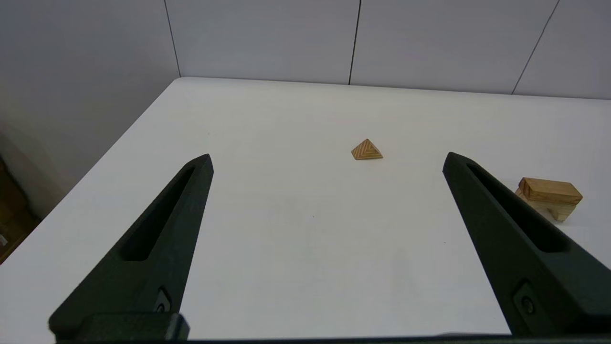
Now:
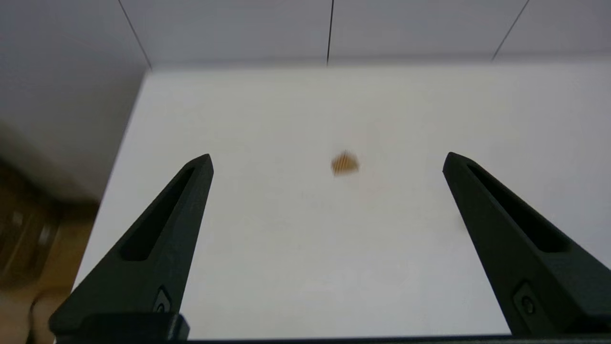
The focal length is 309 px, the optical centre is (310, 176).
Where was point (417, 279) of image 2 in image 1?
[460, 262]
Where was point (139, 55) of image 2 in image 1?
[172, 65]
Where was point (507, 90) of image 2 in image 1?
[531, 114]
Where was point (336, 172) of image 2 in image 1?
[356, 158]
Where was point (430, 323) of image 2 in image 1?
[485, 312]
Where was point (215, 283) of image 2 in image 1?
[206, 243]
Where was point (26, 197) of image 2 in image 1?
[21, 221]
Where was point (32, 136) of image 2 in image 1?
[49, 148]
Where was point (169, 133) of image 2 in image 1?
[185, 118]
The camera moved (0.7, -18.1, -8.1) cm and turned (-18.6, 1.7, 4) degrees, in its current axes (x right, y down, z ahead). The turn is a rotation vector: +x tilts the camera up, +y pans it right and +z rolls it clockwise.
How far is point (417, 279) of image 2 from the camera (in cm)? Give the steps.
Same point in image 1: (460, 262)
Lens distortion: small
Corrected for the turn = (460, 262) rotated by (18.6, -1.7, -4) degrees = (446, 149)
Parallax in y = 149 − 279 = -130 px
Pixels from centre = 149 − 176 = -27 px
Depth = (focal length × move down − pixels from centre × move ahead) ÷ parallax = (309 × (-18.1) − (-27) × (-8.1)) ÷ (-130) = (-5592.9 − 218.7) ÷ (-130) = -5811.6 ÷ (-130) = 44.7 cm
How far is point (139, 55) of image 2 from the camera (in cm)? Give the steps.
Same point in image 1: (172, 65)
Lens distortion: small
Corrected for the turn = (172, 65) rotated by (18.6, -1.7, -4) degrees = (119, -58)
Parallax in y = -58 − 55 = -113 px
Pixels from centre = -58 − 176 = -234 px
Depth = (focal length × move down − pixels from centre × move ahead) ÷ parallax = (309 × (-18.1) − (-234) × (-8.1)) ÷ (-113) = (-5592.9 − 1895.4) ÷ (-113) = -7488.3 ÷ (-113) = 66.3 cm
